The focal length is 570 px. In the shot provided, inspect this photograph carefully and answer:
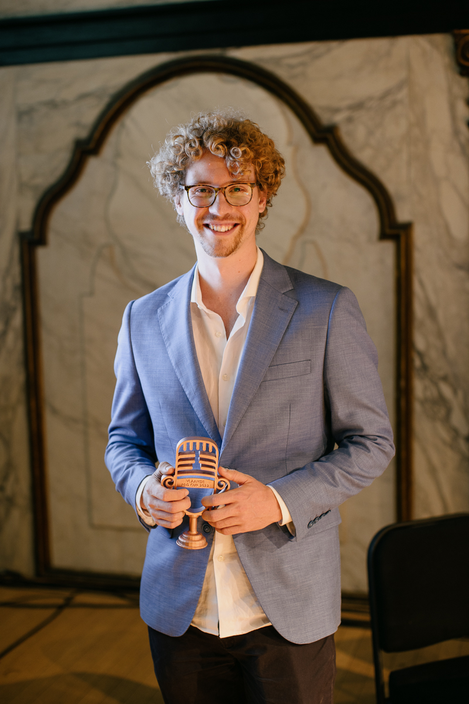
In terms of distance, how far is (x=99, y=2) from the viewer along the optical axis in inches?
125

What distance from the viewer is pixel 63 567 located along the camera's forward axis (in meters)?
3.56

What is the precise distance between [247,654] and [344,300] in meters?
0.91

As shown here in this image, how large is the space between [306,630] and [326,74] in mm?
2644

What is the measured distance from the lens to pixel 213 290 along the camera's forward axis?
5.24 ft

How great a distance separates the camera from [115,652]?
2830 mm

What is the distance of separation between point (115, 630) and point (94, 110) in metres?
2.85

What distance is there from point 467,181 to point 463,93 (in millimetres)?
435

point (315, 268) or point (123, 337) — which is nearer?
point (123, 337)

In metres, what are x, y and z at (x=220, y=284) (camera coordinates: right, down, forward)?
(-0.04, -0.19, 1.58)

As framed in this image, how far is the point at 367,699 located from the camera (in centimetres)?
245

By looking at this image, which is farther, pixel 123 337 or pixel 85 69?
pixel 85 69

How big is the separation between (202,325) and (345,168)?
5.82 ft

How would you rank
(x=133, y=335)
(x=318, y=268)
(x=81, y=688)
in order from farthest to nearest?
1. (x=318, y=268)
2. (x=81, y=688)
3. (x=133, y=335)

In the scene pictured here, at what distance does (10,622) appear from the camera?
315 centimetres

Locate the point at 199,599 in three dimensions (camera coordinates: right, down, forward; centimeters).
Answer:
(-9, 62, 143)

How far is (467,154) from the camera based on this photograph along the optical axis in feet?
9.50

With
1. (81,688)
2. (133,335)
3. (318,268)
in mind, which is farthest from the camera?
(318,268)

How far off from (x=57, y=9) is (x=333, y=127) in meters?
1.71

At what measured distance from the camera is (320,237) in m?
3.04

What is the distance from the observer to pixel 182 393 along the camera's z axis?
1496 millimetres

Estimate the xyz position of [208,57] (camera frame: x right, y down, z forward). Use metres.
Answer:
(-0.14, -1.57, 3.04)

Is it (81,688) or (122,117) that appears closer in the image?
(81,688)
